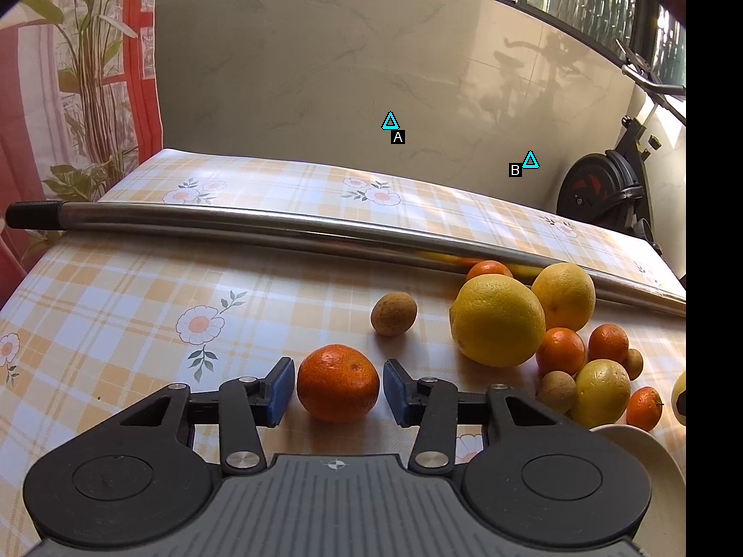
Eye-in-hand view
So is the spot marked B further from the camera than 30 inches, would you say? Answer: yes
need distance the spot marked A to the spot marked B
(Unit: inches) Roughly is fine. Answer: 27
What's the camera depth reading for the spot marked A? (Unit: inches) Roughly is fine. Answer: 47
